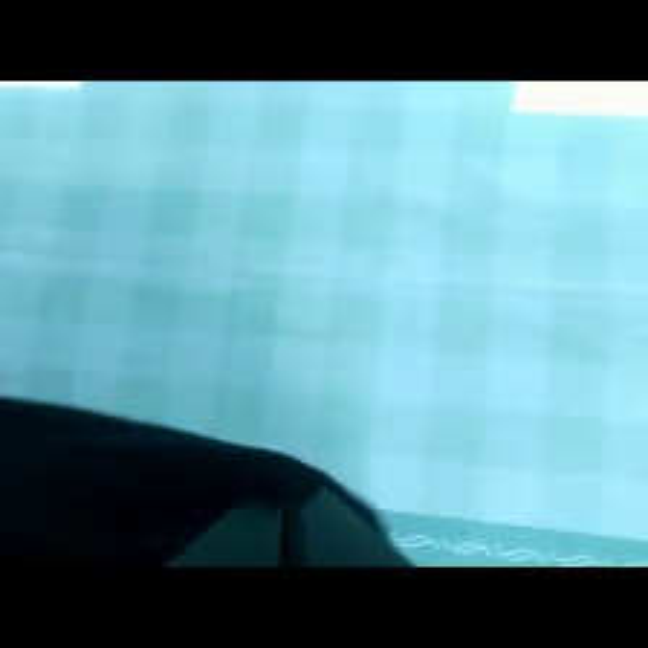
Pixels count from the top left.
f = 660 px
(1) Estimate depth: the point at (637, 412). (in inches) Return JSON.
Solution: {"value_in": 17.7}
(2) Camera distance of the point at (472, 284)? (in inches) Return JSON.
Solution: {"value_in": 19.1}
(3) I'd like to know the distance between the point at (484, 539) and the point at (400, 519). (in inches) Return JSON.
Solution: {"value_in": 2.2}
(4) Find the depth of the point at (620, 354). (in inches) Return JSON.
Solution: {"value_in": 18.1}
